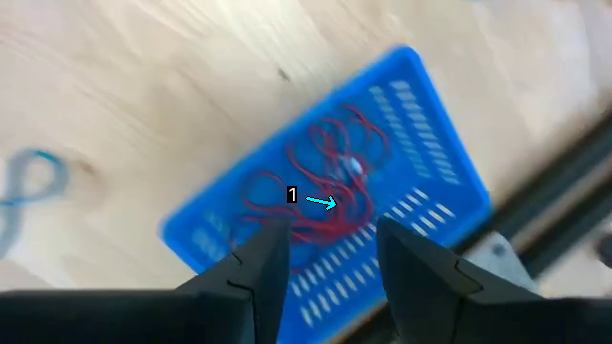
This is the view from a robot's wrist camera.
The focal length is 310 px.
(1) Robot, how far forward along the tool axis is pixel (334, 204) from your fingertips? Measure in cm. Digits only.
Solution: 10.4
